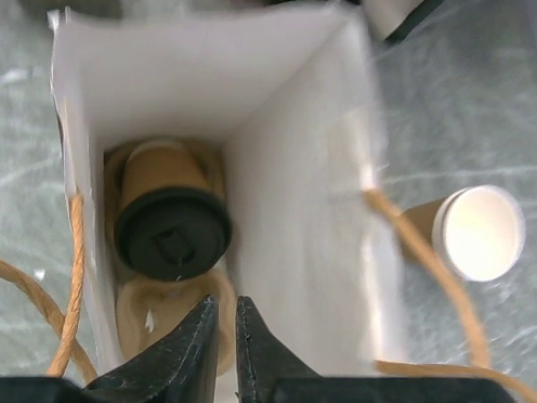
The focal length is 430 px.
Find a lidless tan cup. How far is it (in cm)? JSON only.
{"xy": [472, 228], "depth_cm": 38.8}
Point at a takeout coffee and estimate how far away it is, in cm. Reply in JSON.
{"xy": [171, 228], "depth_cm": 29.8}
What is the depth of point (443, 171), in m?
0.50
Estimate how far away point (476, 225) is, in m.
0.39
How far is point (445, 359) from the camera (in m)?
0.51
